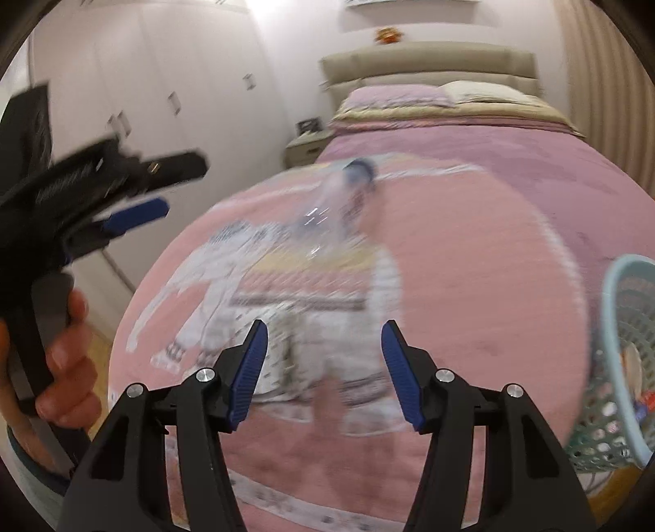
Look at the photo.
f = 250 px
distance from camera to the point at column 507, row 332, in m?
approximately 0.139 meters
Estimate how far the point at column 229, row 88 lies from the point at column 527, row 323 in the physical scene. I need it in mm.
approximately 1884 millimeters
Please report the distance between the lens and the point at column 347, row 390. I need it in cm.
approximately 15.2 centimeters
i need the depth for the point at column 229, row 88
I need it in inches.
approximately 51.1 inches
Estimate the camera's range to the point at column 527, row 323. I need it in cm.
approximately 13.6 centimeters
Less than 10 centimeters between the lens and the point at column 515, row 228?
no
